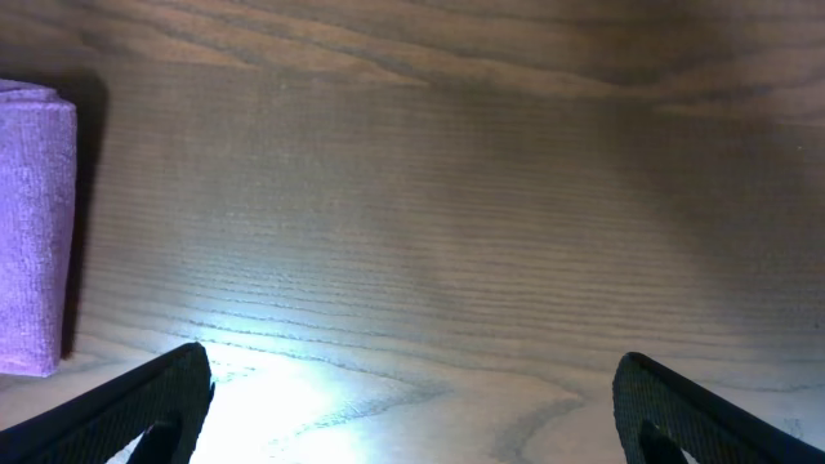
Q1. Along the approach axis only, how far from the fingertips to the cloth at (39, 120)? No need to be exact.
A1. 15 cm

Q2. what correction lines the end effector up with the cloth at (39, 120)? horizontal and vertical
No need to be exact.
A2. 20 cm left, 3 cm up

